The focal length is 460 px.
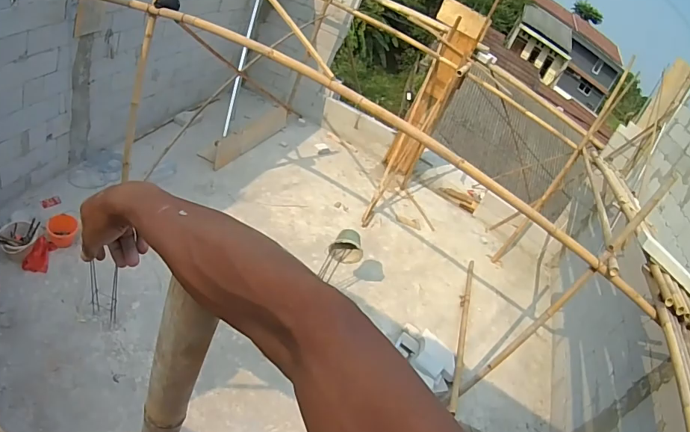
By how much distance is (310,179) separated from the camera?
474.1 centimetres

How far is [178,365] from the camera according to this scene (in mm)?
448

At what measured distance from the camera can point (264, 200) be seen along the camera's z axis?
13.453 ft

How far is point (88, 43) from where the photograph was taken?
2857 mm

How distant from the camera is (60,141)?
3092 mm

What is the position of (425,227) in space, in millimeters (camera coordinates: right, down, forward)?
(863, 110, 4903)

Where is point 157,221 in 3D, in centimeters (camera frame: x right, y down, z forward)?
(-16.5, 0.2, 38.7)

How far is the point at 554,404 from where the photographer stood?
349.5 centimetres

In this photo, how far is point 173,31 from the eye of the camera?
12.267 ft

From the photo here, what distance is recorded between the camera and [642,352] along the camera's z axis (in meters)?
2.722

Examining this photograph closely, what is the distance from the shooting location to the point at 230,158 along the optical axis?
14.078 feet

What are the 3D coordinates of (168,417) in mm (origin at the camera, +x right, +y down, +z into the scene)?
(-222, 253, 513)
